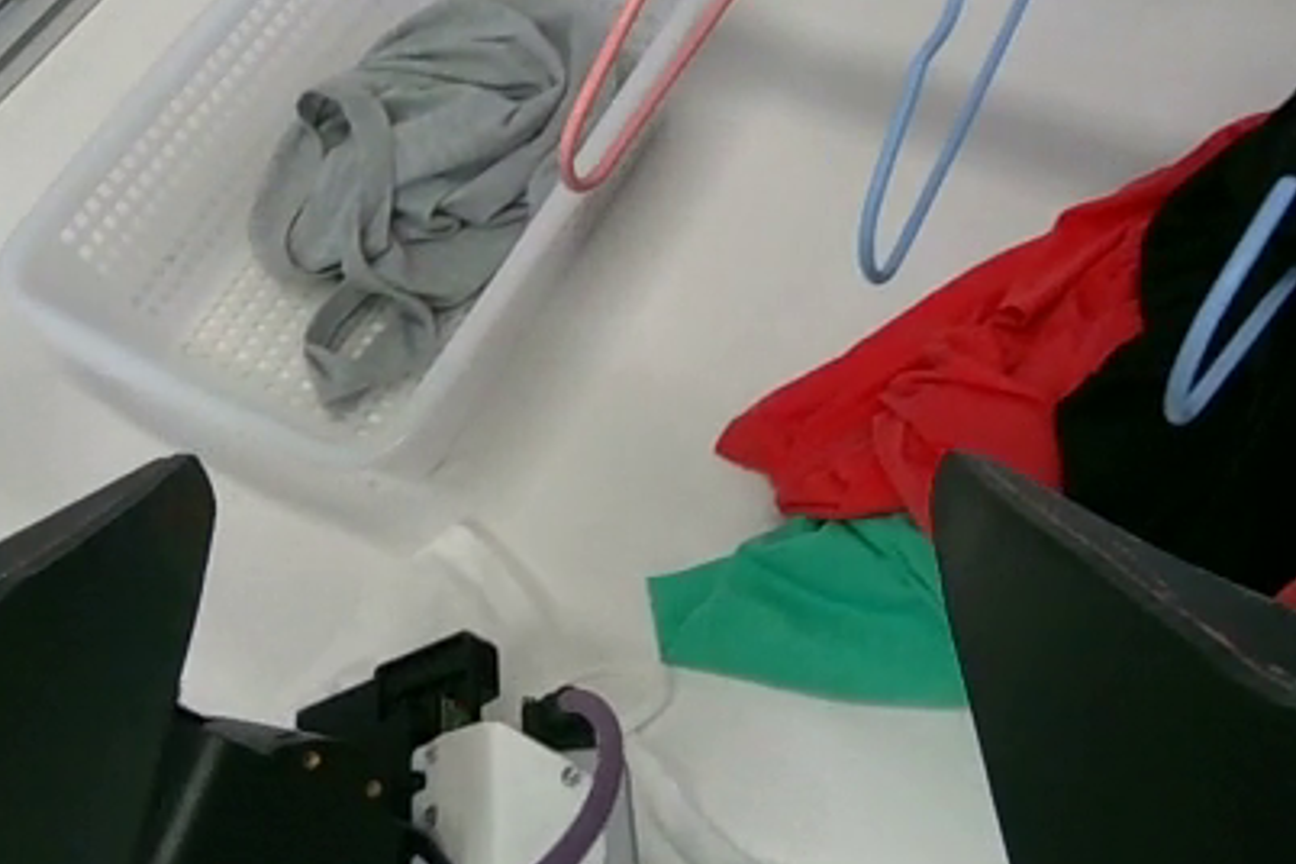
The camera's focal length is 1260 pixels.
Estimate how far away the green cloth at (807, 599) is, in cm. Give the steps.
True size: about 7.3 cm
Opposite edges: (807, 520), (807, 691)
Size in pixels = 691 - 520 = 171 px
Distance from the camera = focal length * true size / size in pixels = 1260 * 7.3 / 171 = 53.8 cm
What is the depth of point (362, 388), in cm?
65.5
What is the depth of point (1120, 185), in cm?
64.6
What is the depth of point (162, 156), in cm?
69.4
